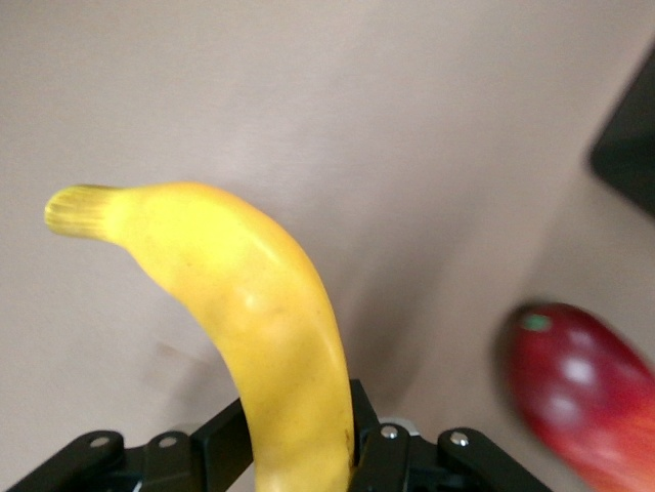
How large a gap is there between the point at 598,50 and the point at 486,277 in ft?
0.468

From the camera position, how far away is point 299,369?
0.384 ft

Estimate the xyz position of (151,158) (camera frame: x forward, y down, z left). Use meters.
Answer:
(0.197, -0.046, 0.089)

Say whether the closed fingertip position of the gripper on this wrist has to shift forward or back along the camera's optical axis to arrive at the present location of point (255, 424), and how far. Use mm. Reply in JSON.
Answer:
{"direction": "back", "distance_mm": 43}

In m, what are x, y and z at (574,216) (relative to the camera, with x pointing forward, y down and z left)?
(0.224, -0.019, -0.139)

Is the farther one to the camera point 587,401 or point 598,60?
point 598,60

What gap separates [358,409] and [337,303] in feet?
0.269

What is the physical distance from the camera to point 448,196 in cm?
21.5

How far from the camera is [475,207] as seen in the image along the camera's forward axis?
8.54 inches

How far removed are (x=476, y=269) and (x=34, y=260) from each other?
0.227m

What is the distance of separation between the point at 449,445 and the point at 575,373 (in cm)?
10.4

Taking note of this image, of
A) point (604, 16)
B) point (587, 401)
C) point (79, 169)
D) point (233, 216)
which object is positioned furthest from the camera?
point (604, 16)

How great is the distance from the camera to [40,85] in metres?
0.190

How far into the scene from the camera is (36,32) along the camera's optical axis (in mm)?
190

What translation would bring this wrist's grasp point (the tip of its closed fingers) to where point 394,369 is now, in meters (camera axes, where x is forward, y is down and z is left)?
(0.051, 0.002, -0.045)

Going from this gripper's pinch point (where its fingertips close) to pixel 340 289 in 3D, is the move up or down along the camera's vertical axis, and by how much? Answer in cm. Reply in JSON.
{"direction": "up", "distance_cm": 4.2}

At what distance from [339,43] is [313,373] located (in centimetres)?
16.9

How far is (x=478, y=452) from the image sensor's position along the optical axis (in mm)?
103

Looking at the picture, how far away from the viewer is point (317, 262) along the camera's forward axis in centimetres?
20.8

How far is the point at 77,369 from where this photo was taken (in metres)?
0.197

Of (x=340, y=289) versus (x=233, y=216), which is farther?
(x=340, y=289)

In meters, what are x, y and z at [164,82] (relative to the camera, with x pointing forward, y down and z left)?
(0.197, -0.084, 0.083)

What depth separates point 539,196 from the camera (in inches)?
8.71

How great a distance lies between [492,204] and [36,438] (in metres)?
0.265

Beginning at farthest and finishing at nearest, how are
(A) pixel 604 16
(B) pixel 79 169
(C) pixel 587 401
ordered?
(A) pixel 604 16 > (B) pixel 79 169 > (C) pixel 587 401

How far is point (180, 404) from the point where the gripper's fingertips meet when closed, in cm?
7.9
